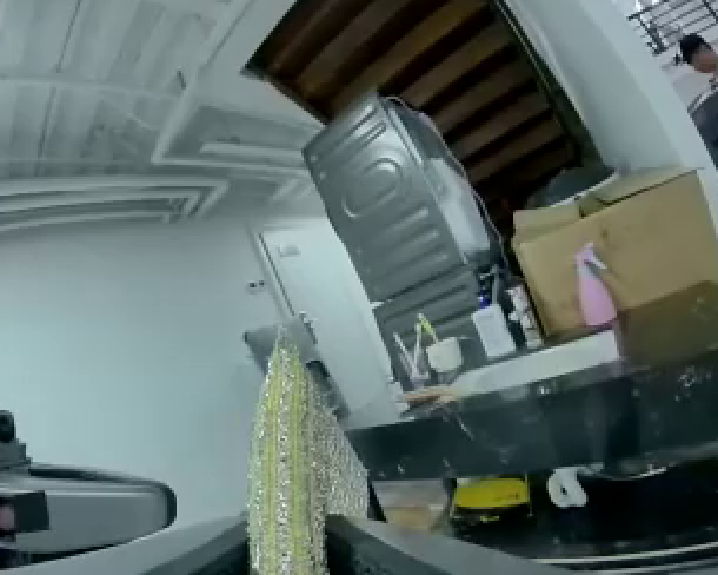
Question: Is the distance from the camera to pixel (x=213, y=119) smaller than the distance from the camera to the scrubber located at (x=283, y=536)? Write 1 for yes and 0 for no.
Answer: 0

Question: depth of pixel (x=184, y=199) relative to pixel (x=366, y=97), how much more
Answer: 1.16 metres

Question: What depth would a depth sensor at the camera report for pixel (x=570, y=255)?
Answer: 0.95 metres

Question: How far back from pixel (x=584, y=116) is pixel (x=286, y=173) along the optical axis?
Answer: 0.67 metres

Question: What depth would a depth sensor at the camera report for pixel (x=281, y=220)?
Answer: 3.65 metres

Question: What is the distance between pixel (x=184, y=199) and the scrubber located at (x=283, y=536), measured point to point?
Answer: 3.03 metres

